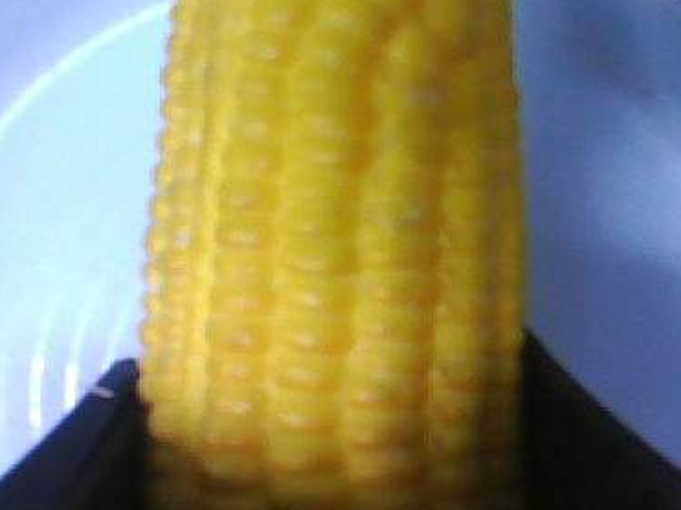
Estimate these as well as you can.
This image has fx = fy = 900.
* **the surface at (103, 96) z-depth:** 169 millimeters.
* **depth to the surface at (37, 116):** 169 millimeters.
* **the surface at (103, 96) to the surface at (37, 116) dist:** 13 millimeters.
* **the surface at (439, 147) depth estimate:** 97 millimeters.
